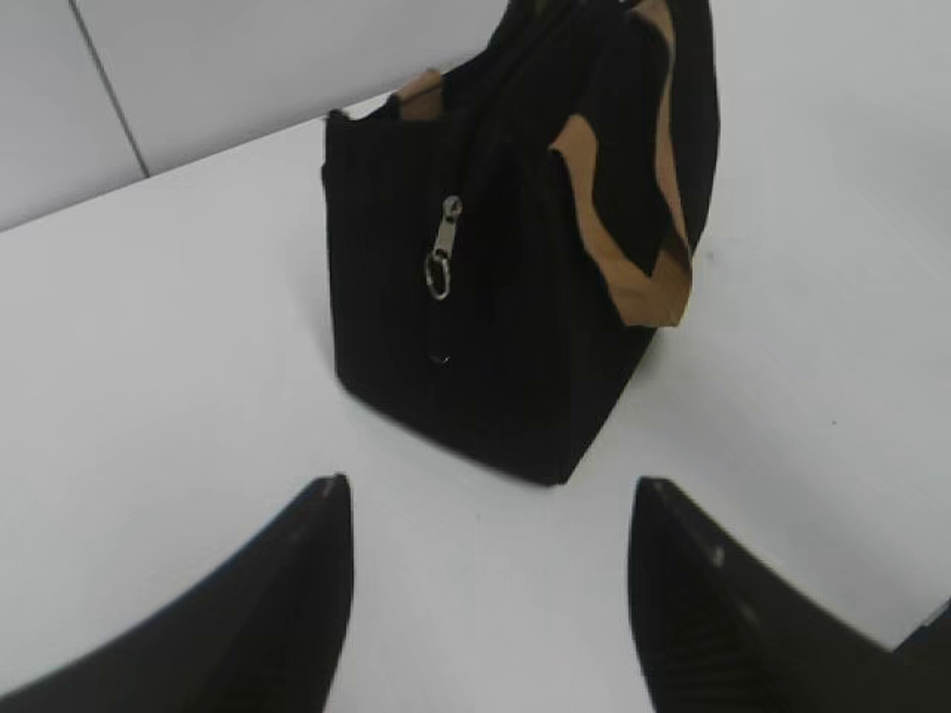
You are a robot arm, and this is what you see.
How far in front of the tool tip does the black bag seen at (505, 297) sit along the gripper's axis, ignoring sideways offset? Round it. Use a full sentence.
The along-axis distance from the fingertips to the black bag seen at (505, 297) works out to 20 cm.
